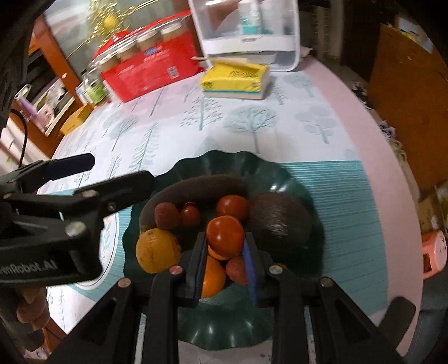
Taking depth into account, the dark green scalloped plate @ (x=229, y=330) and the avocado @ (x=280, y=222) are 12 centimeters apart.
